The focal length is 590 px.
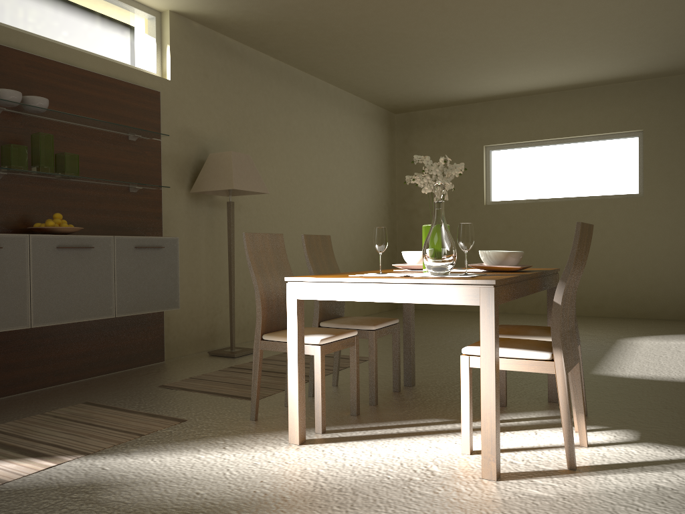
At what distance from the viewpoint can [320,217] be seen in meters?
7.21

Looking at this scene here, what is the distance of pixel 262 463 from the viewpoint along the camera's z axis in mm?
2557

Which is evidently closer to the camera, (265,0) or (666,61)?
(265,0)

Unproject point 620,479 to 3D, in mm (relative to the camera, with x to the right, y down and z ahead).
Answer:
(1092, 874, 2330)

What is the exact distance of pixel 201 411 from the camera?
3.41 m

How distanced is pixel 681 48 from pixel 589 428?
5046 mm

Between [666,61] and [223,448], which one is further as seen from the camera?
[666,61]

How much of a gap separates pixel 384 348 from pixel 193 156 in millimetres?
2468

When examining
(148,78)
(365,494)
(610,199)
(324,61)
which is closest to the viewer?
(365,494)

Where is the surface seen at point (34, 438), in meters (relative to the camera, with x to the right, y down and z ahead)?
(-1.53, 0.90, 2.95)

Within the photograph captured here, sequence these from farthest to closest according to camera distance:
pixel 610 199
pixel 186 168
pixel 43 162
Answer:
pixel 610 199
pixel 186 168
pixel 43 162

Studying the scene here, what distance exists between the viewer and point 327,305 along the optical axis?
12.4 feet

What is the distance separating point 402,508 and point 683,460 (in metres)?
1.31

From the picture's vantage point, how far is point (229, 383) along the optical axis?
4101 mm

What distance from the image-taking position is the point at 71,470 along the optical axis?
2507mm

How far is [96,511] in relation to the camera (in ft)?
6.89

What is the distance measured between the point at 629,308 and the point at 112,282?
628cm

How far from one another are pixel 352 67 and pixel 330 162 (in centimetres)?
121

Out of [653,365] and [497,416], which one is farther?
[653,365]

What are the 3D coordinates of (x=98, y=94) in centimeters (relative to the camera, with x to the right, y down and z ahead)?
(-182, -121, 442)

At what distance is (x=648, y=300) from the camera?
293 inches

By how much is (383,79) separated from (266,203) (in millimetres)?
2300

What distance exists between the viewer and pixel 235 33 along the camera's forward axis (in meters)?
5.65
